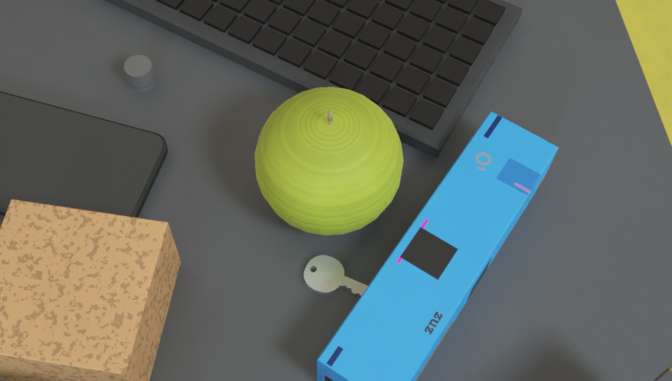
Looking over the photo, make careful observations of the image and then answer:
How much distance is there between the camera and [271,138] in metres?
0.46

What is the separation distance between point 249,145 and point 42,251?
0.485ft

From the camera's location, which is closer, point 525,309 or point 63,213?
point 63,213

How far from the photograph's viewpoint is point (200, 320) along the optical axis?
47.7 centimetres

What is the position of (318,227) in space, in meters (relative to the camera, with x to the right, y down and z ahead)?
(-0.010, 0.020, 0.465)

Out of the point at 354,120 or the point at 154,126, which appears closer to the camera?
the point at 354,120

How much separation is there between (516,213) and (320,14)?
193mm

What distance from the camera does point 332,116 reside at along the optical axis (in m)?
0.44

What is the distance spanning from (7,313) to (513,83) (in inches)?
13.33

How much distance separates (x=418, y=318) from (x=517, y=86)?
19.6cm

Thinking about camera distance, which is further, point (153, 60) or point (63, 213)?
point (153, 60)

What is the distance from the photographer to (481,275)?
0.48 metres

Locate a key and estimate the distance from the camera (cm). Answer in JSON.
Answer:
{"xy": [330, 277], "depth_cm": 48.8}

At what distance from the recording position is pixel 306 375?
0.46 metres

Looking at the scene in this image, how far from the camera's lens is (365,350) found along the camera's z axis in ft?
1.42

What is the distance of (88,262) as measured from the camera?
1.433 feet

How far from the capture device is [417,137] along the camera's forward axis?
52.4cm

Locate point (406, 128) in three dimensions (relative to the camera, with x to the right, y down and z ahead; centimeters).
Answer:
(4.4, -3.8, 52.6)
